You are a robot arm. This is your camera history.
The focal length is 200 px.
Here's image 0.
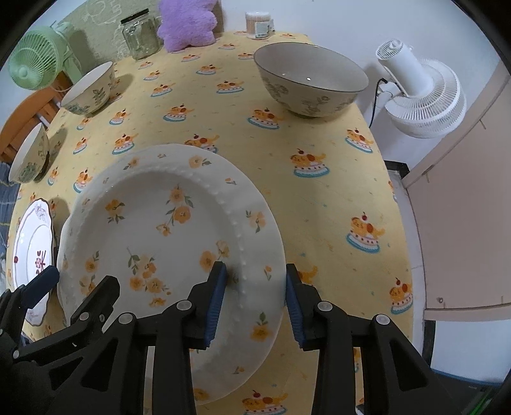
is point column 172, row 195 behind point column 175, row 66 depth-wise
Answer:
nope
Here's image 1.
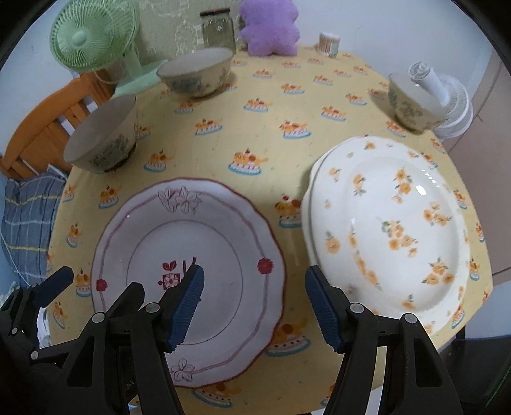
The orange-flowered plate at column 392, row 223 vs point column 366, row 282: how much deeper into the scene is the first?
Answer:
Around 0.038 metres deeper.
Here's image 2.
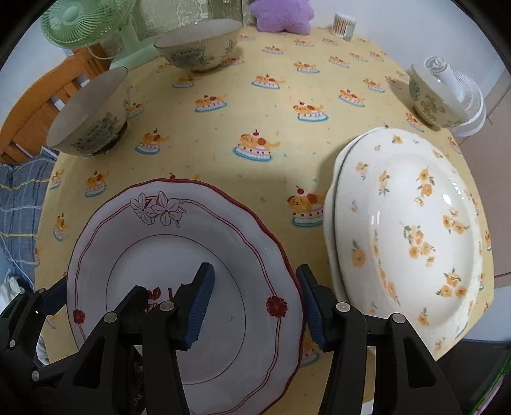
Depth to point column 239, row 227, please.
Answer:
Roughly 0.108 metres from the viewpoint.
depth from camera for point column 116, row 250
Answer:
0.120 metres from the camera.
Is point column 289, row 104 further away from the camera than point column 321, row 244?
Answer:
yep
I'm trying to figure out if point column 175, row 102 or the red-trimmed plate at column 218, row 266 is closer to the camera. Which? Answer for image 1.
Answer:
The nearer one is the red-trimmed plate at column 218, row 266.
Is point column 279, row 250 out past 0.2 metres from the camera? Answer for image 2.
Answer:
nope
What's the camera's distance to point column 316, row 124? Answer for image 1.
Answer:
Close to 0.236 metres.
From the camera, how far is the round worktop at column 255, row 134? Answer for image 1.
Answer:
Looks like 0.230 metres.
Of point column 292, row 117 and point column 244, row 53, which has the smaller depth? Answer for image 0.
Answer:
Point column 292, row 117 is closer to the camera.
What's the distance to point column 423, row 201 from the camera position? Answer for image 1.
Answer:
The depth is 0.163 metres.
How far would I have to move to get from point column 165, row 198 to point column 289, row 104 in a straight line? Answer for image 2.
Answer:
Approximately 0.170 metres.
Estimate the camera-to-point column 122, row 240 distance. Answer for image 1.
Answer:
The camera is 0.157 metres from point column 122, row 240.
